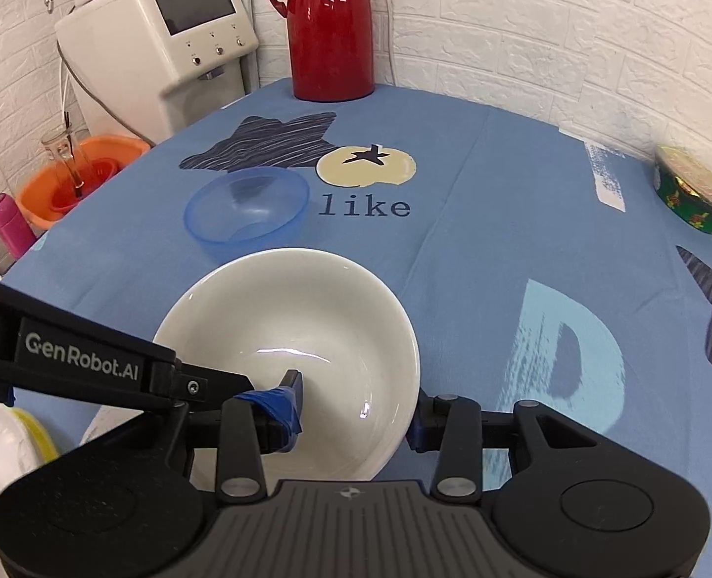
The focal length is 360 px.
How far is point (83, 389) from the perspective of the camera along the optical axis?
0.06 meters

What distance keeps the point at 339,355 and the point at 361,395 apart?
2.1 cm

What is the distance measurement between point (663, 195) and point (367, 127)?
0.42 meters

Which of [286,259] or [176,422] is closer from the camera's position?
[176,422]

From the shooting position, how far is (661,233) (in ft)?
1.04

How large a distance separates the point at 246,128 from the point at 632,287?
50.0 cm

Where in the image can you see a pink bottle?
[10,219]

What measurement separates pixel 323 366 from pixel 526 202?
29.0cm

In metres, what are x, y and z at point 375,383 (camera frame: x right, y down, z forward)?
(0.007, 0.036, 0.137)

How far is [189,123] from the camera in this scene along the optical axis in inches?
24.24

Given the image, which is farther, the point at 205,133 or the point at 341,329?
the point at 205,133

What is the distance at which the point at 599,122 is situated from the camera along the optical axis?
44.2 centimetres

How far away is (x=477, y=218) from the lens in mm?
321

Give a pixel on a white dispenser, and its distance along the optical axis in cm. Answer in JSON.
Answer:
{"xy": [164, 41], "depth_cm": 43.7}

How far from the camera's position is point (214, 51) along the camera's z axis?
51.9cm

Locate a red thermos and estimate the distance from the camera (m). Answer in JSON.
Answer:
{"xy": [330, 32], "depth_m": 0.453}

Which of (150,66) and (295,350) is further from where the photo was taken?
(150,66)

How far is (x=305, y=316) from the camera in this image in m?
0.16

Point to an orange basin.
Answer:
(34,197)

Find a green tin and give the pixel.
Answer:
(698, 199)

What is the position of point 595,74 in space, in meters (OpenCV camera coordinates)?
(0.357, -0.319, 0.394)

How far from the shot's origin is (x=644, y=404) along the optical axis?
0.632 ft
